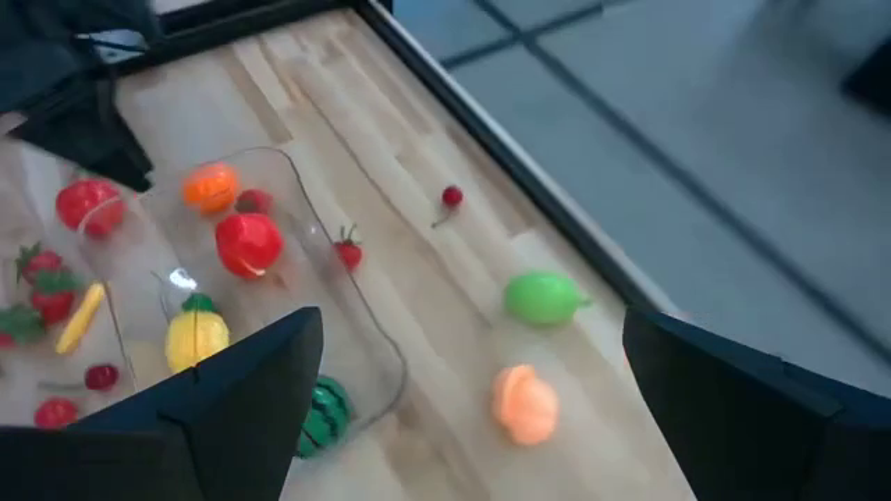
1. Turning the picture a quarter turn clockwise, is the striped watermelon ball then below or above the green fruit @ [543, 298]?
Above.
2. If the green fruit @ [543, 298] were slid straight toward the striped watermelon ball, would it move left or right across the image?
Left.
